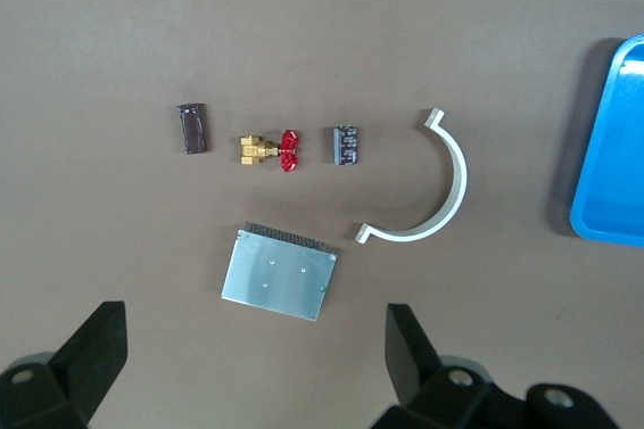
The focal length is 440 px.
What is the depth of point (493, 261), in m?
0.608
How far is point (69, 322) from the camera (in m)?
0.619
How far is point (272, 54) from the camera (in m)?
0.555
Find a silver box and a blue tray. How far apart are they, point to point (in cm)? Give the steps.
Silver box: at (281, 270), depth: about 56.9 cm
Blue tray: at (607, 213), depth: about 59.3 cm
Offset across the image: about 44.7 cm
Depth offset = 59.3 - 56.9 = 2.4 cm
Straight-line distance = sqrt(offset across the image^2 + depth offset^2) = sqrt(44.7^2 + 2.4^2) = 44.8 cm
